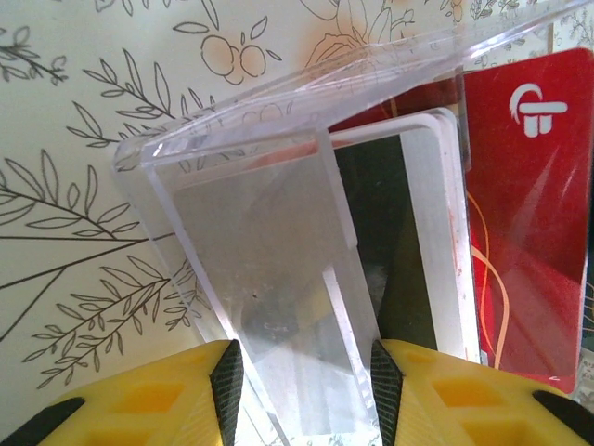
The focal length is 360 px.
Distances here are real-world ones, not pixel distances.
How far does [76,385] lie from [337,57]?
4.50 inches

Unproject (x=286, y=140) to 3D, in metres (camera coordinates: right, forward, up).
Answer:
(-0.002, 0.062, 0.014)

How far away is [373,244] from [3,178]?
2.79 inches

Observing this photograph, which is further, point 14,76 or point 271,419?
point 271,419

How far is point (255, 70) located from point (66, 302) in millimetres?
72

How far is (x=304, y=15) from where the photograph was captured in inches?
4.15

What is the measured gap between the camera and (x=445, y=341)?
0.275 ft

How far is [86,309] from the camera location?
77mm

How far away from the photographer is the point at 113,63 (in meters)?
0.074

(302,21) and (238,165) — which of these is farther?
(302,21)

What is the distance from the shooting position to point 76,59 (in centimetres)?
7.0

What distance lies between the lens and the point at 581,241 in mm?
82

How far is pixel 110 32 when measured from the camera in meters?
0.073

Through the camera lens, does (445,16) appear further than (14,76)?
Yes

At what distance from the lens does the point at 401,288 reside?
79 mm

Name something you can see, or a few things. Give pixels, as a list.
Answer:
- clear case [260,242]

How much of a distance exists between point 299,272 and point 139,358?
0.046 meters

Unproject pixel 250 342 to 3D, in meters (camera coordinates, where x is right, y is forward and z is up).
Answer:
(-0.013, 0.093, -0.031)
